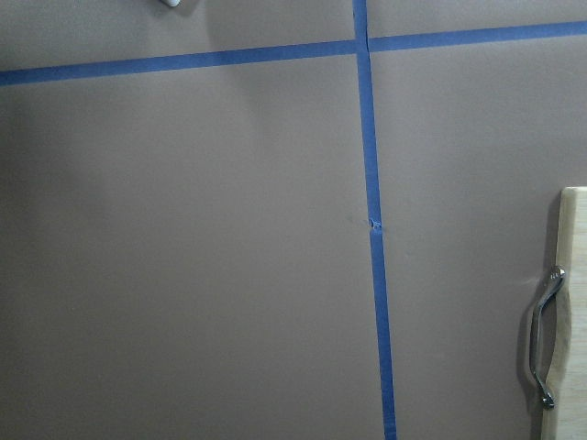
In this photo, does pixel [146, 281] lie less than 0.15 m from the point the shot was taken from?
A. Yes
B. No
B
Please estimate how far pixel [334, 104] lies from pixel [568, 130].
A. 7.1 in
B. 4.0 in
A
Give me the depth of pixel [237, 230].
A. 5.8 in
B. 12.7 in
B
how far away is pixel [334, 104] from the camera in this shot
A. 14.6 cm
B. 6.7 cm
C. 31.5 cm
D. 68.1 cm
C
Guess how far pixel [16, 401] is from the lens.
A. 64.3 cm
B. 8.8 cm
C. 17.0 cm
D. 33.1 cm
D
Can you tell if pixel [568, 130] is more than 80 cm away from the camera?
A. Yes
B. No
B
